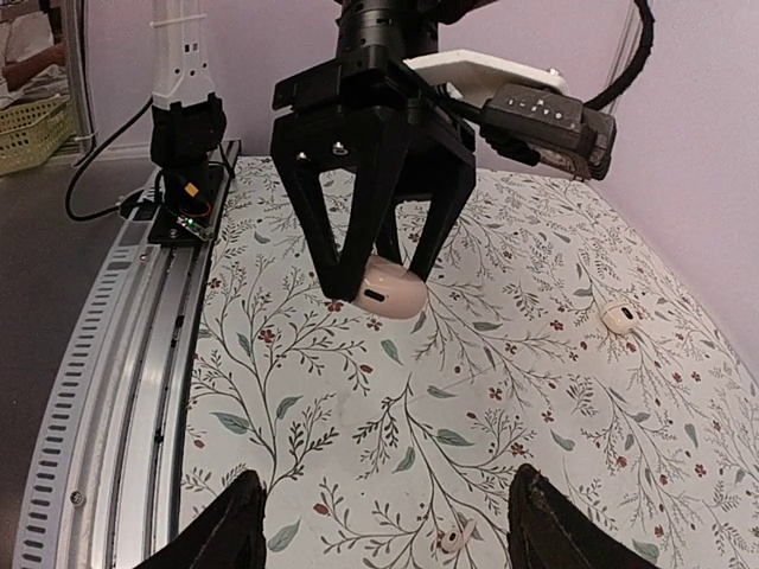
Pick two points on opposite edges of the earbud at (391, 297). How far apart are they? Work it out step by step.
Real size: about 2.4 cm
Opposite edges: (384, 317), (402, 267)
Size in the image = sqrt((402 - 384)^2 + (317 - 267)^2) = 53 px
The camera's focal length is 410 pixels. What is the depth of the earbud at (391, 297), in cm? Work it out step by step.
Depth = focal length * real size / size in the image = 410 * 2.4 / 53 = 18.6 cm
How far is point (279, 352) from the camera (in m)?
0.348
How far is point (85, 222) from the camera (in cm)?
44.0
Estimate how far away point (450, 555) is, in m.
0.234
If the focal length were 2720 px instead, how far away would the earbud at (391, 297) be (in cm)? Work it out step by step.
Depth = focal length * real size / size in the image = 2720 * 2.4 / 53 = 123.2 cm
